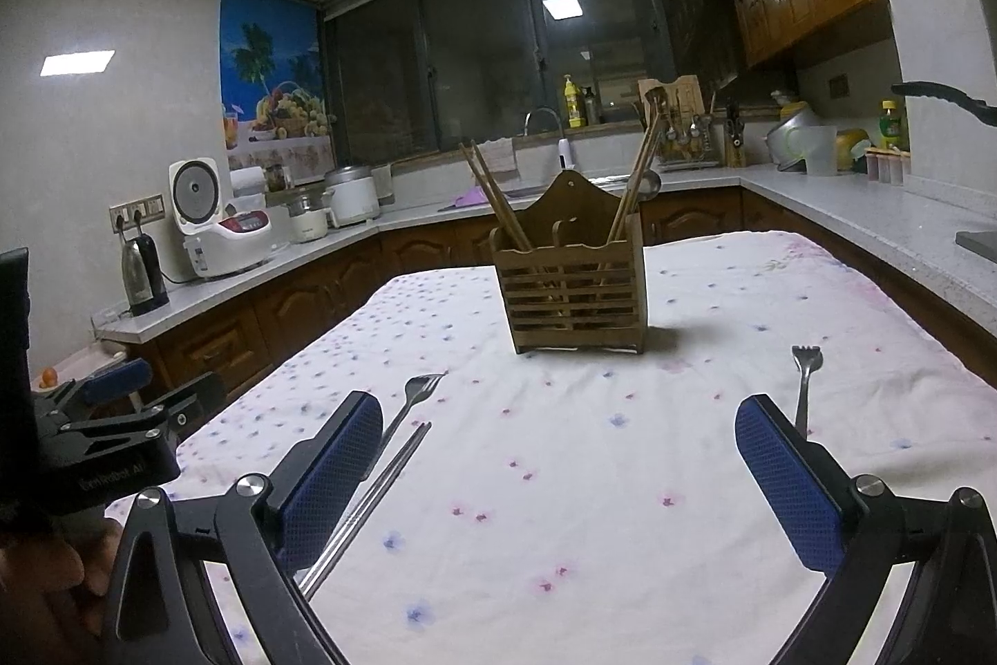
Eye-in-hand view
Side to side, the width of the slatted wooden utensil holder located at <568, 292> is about 0.15 meters.
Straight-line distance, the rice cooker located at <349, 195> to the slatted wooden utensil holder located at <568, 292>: 1.74 meters.
